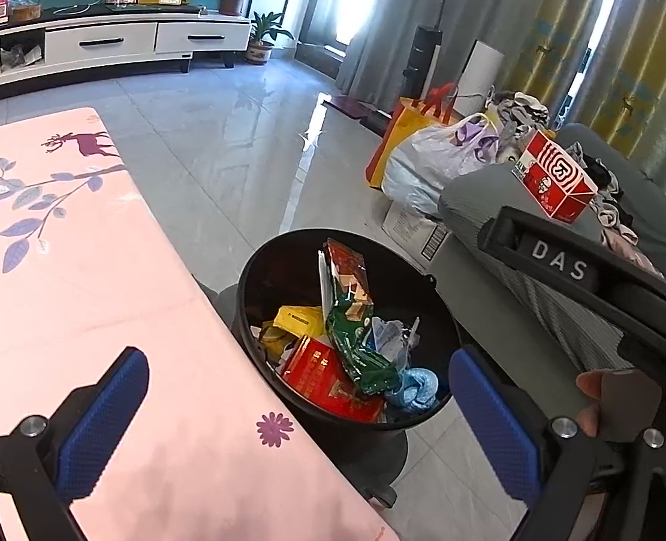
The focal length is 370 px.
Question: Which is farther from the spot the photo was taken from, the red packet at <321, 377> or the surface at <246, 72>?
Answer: the surface at <246, 72>

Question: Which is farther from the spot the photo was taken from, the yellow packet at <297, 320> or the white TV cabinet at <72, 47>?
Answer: the white TV cabinet

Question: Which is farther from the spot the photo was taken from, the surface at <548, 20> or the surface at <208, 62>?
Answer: the surface at <208, 62>

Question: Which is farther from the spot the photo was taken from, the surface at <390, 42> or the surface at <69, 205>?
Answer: the surface at <390, 42>

